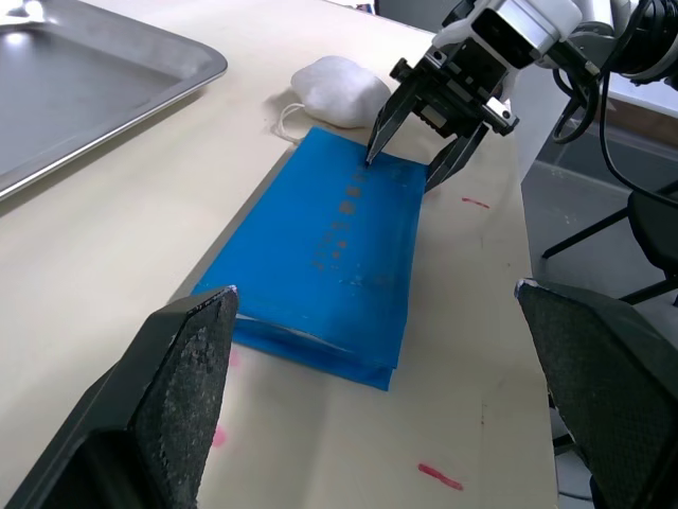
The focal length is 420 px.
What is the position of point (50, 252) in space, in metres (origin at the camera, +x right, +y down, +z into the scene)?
(-0.127, -0.001, 0.179)

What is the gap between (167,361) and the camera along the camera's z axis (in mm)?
65

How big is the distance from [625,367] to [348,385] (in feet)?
0.367

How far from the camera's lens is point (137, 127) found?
0.270 meters

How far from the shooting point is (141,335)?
0.071 m

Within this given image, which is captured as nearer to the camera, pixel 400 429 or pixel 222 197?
pixel 400 429

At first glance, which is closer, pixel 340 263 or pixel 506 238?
pixel 340 263

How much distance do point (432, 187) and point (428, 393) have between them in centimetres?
14.8

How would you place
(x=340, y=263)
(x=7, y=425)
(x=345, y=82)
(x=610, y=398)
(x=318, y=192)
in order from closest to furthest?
(x=610, y=398) < (x=7, y=425) < (x=340, y=263) < (x=318, y=192) < (x=345, y=82)

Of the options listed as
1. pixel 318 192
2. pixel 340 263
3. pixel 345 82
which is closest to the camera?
pixel 340 263

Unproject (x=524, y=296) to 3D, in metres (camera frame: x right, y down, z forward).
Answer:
(0.045, 0.010, 0.102)

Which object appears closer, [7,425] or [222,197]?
[7,425]

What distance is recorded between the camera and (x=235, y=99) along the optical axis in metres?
0.329

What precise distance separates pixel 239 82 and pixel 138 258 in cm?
22.6

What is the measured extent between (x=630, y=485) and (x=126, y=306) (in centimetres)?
16.9

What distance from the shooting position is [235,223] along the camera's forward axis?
22.1cm

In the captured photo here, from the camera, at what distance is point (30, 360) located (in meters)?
0.144

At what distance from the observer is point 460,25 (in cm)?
25.5

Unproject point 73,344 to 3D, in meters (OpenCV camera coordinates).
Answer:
(-0.098, 0.032, 0.151)

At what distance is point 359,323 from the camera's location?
0.167m

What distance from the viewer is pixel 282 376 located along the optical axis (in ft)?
0.526

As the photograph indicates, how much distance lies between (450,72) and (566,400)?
23.0cm

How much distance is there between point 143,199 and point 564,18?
24.3 centimetres
